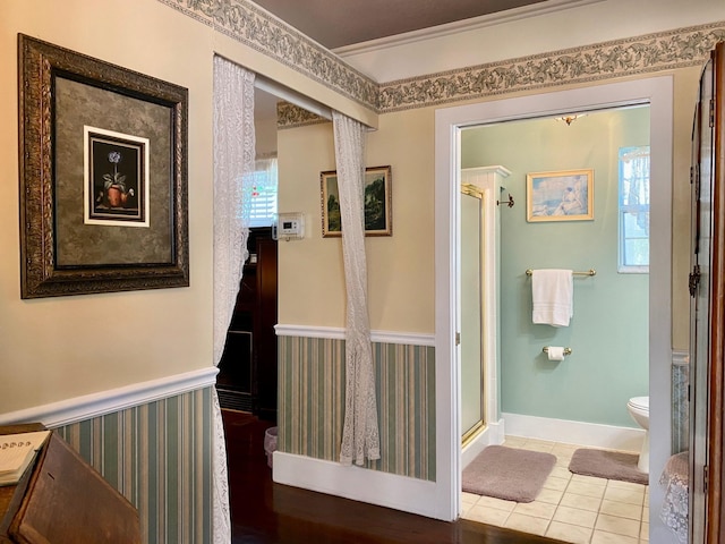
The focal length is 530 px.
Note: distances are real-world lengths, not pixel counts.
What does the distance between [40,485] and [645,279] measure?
12.5ft

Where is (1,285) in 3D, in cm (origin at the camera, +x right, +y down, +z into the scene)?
(-88, 3, 129)

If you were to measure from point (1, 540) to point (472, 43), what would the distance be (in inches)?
109

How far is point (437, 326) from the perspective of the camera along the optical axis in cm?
282

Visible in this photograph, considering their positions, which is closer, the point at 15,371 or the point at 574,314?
the point at 15,371

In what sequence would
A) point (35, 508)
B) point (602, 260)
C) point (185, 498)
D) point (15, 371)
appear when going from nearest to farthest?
point (35, 508) < point (15, 371) < point (185, 498) < point (602, 260)

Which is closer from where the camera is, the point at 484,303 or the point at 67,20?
the point at 67,20

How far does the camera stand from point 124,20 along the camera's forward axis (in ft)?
5.17

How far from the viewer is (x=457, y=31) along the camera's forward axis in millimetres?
2779

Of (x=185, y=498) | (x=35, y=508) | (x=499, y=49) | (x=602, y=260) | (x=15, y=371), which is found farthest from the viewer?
(x=602, y=260)

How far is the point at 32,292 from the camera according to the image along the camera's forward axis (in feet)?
4.41

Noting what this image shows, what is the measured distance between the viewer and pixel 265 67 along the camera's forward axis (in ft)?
6.91

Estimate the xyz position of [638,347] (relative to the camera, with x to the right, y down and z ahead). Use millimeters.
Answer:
(1966, 537, 3748)

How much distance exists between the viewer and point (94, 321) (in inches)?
58.9

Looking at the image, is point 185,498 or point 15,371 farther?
point 185,498

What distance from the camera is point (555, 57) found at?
2.55 meters

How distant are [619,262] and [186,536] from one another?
3.32 m

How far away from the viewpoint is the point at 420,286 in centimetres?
289

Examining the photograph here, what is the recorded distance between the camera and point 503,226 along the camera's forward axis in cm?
418

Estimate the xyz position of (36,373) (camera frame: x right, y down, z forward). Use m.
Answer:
(-0.84, 0.26, 1.36)

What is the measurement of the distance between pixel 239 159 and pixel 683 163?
189 cm

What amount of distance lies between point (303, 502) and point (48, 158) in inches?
91.8

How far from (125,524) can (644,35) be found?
8.83ft
